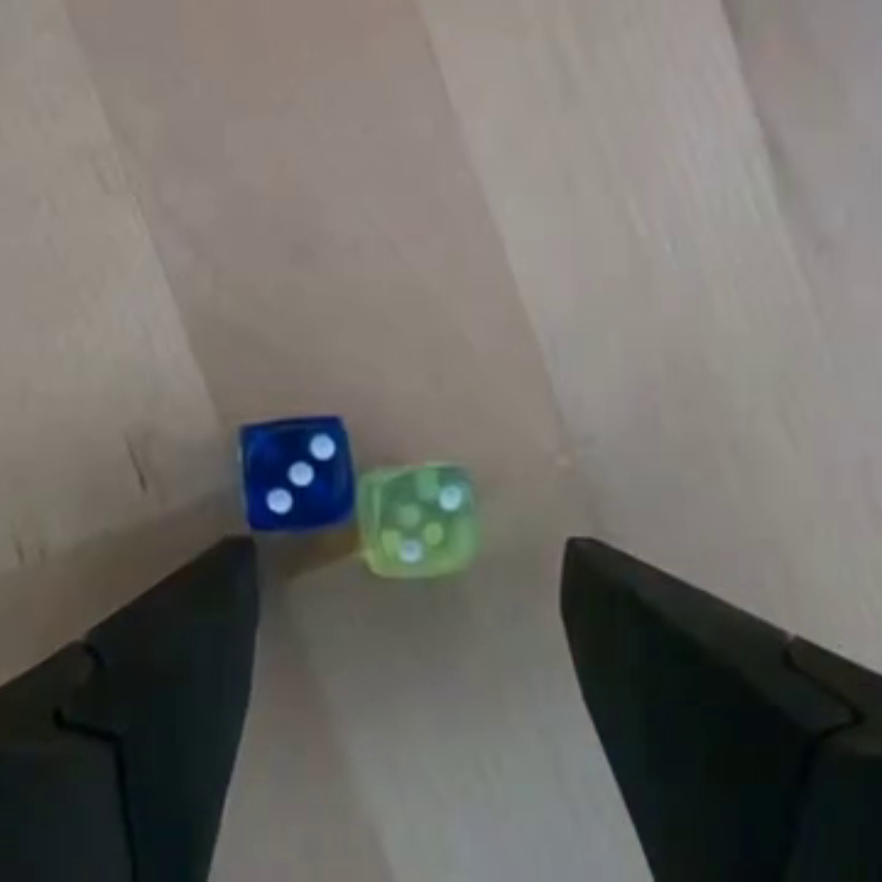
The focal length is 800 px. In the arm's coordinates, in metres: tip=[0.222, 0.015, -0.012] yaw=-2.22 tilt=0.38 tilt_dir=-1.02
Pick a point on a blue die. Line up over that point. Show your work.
Blue die: at (295, 461)
Going straight down, the gripper lands at: (421, 577)
Offset right in the image ≈ -0.018 m
Offset up in the image ≈ 0.015 m
Image right, in the arm's axes = (cos(yaw), sin(yaw)) = (cos(-2.22), sin(-2.22)) = (-0.605, -0.797)
Image up, in the arm's axes = (-sin(yaw), cos(yaw)) = (0.797, -0.605)
Move = offset right × image right + offset up × image up = -0.018 × (-0.605, -0.797) + 0.015 × (0.797, -0.605) = (0.023, 0.005) m
Target = tip + move = (0.222, 0.015) + (0.023, 0.005) = (0.245, 0.020) m
Length of the move = √(0.023² + 0.005²) = 0.024 m
Lined up before the move (within 0.02 m)? 0.024 ≥ 0.02, so no
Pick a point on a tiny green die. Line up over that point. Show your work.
Tiny green die: at (415, 498)
Going straight down, the gripper lands at: (421, 577)
Offset right in the image ≈ -0.002 m
Offset up in the image ≈ 0.011 m
Image right, in the arm's axes = (cos(yaw), sin(yaw)) = (cos(-2.22), sin(-2.22)) = (-0.605, -0.797)
Image up, in the arm's axes = (-sin(yaw), cos(yaw)) = (0.797, -0.605)
Move = offset right × image right + offset up × image up = -0.002 × (-0.605, -0.797) + 0.011 × (0.797, -0.605) = (0.010, -0.005) m
Target = tip + move = (0.222, 0.015) + (0.010, -0.005) = (0.232, 0.010) m
Length of the move = √(0.010² + (-0.005)²) = 0.011 m
Lined up before the move (within 0.02 m)? 0.011 < 0.02, so yes
